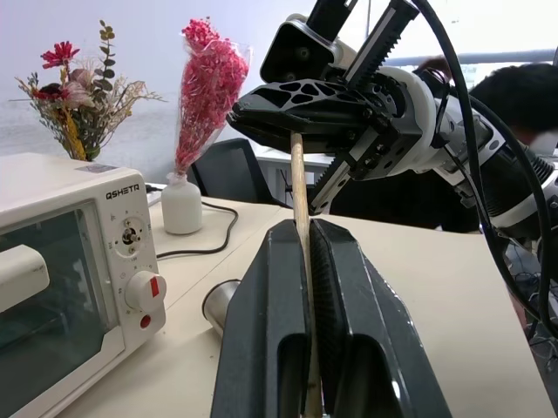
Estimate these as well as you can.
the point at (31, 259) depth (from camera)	206 millimetres
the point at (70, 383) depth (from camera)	279 millimetres
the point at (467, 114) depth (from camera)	197 millimetres
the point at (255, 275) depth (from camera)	71 millimetres
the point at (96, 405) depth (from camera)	300 millimetres
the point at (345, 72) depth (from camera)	201 millimetres
